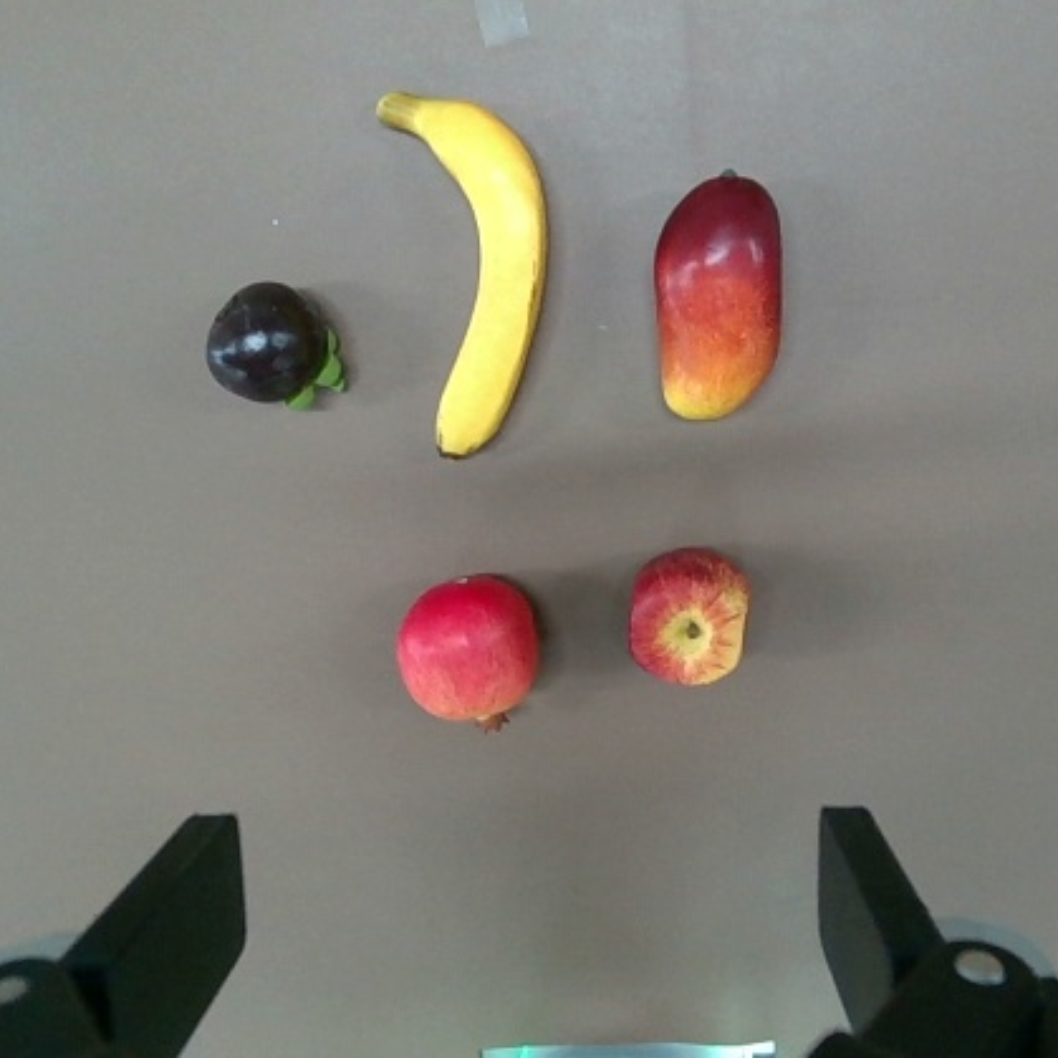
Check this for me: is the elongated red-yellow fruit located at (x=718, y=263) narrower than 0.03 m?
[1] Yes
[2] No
2
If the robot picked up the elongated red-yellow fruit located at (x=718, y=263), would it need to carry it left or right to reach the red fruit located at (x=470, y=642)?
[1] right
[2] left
2
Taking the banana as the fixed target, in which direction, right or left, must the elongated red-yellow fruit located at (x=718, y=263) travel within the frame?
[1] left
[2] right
1
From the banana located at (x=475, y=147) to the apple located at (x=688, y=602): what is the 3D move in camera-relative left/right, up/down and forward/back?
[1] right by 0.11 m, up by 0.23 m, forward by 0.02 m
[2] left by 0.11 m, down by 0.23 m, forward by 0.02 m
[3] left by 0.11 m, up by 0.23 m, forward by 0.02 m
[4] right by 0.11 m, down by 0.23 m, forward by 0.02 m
4
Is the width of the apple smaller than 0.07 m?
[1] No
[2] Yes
2
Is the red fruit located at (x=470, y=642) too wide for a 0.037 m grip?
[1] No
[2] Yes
2
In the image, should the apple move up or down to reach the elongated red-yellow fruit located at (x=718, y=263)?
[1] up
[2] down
1
